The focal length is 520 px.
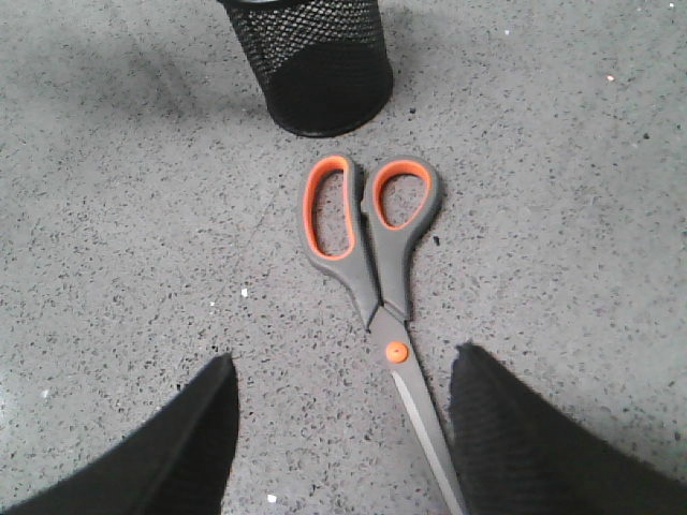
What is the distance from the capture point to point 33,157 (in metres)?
0.35

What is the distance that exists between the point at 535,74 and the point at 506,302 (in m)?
0.15

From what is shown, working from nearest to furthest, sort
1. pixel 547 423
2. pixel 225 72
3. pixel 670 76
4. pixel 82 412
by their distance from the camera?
pixel 547 423, pixel 82 412, pixel 670 76, pixel 225 72

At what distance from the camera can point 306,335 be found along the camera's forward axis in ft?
0.84

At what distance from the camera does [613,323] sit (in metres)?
0.23

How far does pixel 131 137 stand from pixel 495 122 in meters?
0.23

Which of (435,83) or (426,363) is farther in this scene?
(435,83)

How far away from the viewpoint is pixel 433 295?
25.4 centimetres

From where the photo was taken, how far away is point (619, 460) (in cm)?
7.1

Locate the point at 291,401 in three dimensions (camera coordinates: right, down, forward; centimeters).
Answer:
(-2.6, 7.1, 24.1)

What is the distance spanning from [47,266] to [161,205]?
0.07 meters

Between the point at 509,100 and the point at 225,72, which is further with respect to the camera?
the point at 225,72

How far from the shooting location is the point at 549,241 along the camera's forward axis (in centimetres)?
25.6

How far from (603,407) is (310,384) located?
12.4 centimetres

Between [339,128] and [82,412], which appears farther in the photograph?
[339,128]

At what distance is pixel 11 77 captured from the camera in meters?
0.41

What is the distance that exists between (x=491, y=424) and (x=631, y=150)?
0.23 meters

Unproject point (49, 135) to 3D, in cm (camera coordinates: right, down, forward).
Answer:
(-20.4, -7.6, 36.3)

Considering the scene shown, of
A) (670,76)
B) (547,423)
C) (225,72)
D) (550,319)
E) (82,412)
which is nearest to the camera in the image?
(547,423)

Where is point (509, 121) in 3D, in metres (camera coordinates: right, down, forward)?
(0.091, -0.070, 0.297)

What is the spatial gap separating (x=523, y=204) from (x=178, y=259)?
18.7cm

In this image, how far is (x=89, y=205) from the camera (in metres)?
0.33

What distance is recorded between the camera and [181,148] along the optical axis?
1.099 feet
